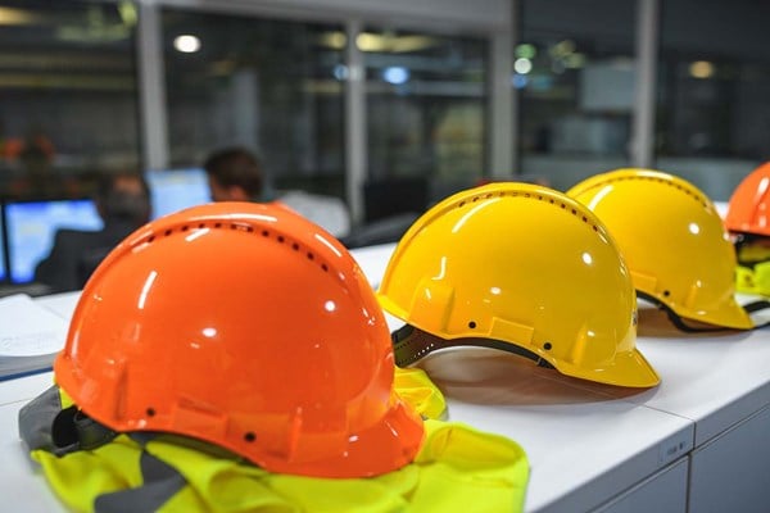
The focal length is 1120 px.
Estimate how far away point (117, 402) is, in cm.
88.5
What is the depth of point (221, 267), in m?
0.896
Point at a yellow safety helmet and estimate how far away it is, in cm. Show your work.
Location: (517, 282)
Endpoints: (397, 246), (635, 321)
Size in the image = sqrt((635 - 397)**2 + (321 - 246)**2) = 250 px
True size ~ 23.4 cm
Depth = focal length * true size / size in the image = 1120 * 23.4 / 250 = 104.8 cm
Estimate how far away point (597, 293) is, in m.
1.039
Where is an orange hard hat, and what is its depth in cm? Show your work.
Location: (241, 344)
Endpoints: (85, 287), (421, 421)
Size in the image = sqrt((421 - 85)**2 + (421 - 287)**2) = 362 px
True size ~ 28.8 cm
Depth = focal length * true size / size in the image = 1120 * 28.8 / 362 = 89.1 cm
